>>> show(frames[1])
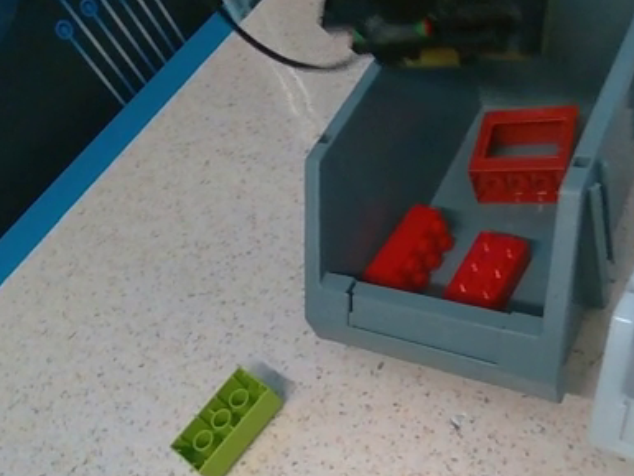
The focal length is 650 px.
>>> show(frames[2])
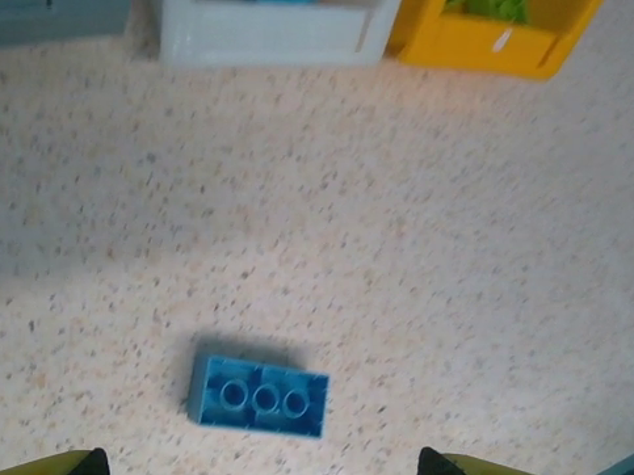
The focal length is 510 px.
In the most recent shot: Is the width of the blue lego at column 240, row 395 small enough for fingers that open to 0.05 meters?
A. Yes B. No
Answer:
A
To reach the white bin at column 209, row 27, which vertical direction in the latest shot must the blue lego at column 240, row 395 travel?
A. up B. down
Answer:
A
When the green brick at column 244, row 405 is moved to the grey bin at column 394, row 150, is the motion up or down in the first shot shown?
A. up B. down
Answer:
A
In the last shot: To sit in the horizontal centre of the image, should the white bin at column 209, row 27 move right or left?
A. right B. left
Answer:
A
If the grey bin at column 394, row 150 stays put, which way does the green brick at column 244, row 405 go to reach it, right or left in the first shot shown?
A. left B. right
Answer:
B
